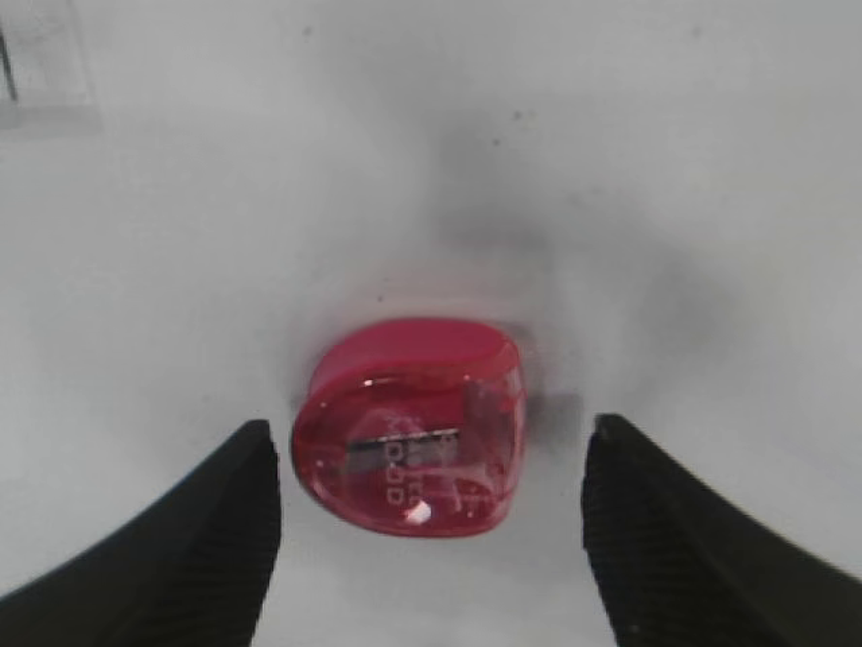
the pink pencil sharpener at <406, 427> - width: 39 mm
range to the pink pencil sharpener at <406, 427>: 111 mm
